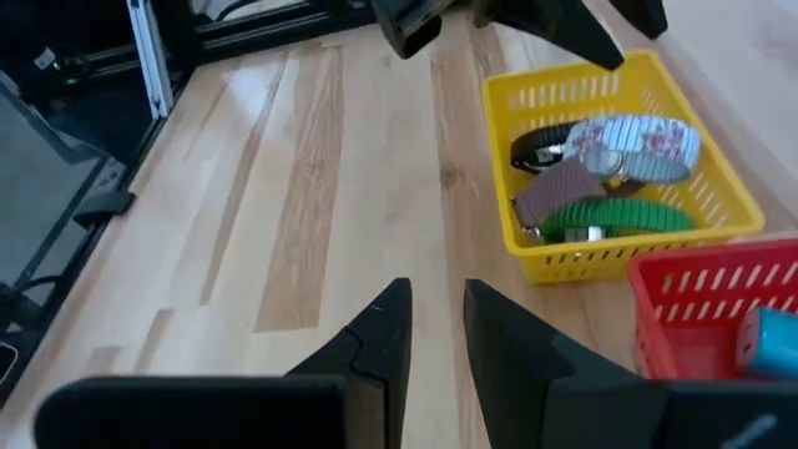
Q1. To pass between the brown strip at <294, 280> and the patterned white strap at <636, 147> without going around either, which side of the patterned white strap at <636, 147> should the fingers skim past, left or right?
A1. left

Q2. If your eyes travel up the frame, which of the patterned white strap at <636, 147> or the brown strip at <294, 280> is the final one they meet?
A2. the patterned white strap

Q3. Dragging the mouse pointer from the patterned white strap at <636, 147> to the brown strip at <294, 280> in this image, which way would it move, left or right?
A3. left

